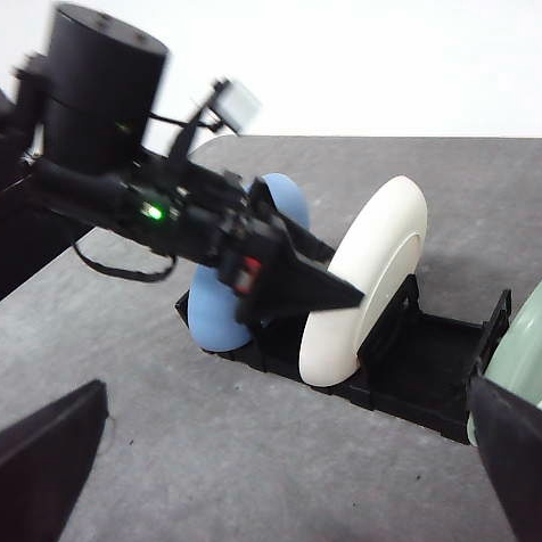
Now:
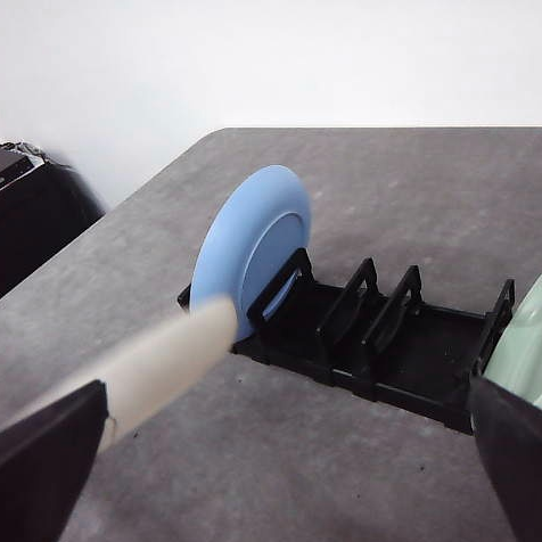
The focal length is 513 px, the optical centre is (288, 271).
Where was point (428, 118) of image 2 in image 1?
[427, 128]
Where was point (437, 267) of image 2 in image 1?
[435, 276]
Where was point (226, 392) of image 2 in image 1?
[222, 399]
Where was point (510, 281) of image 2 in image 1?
[507, 291]
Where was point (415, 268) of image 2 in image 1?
[412, 277]
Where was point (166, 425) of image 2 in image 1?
[163, 432]
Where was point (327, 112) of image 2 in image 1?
[326, 120]
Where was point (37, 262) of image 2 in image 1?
[35, 267]
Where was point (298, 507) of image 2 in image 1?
[294, 515]
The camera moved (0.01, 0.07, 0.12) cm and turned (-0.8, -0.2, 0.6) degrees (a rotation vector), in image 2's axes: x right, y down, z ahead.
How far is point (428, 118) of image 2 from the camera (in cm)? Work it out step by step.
In image 1: (427, 128)
Lens distortion: small
With the camera's turn undone = (427, 128) rotated by (0.8, 0.2, -0.6) degrees = (428, 119)
Disparity in y = 119 − 118 = 1 px, too small to triangulate
Depth ≈ 82.6 cm
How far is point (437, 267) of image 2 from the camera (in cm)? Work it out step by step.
In image 1: (435, 276)
Lens distortion: small
With the camera's turn undone = (435, 276) rotated by (0.8, 0.2, -0.6) degrees = (437, 267)
Disparity in x = 437 − 437 = 0 px, too small to triangulate
Depth ≈ 58.5 cm
